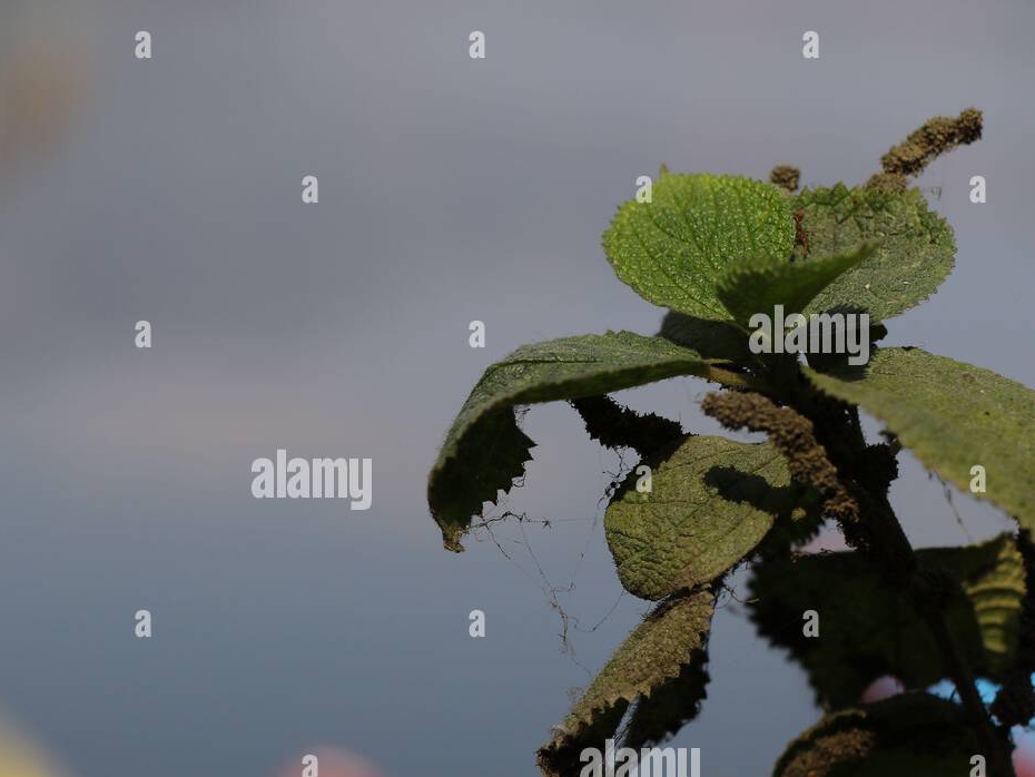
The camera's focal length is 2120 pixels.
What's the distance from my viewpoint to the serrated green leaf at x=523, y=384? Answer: 431 mm
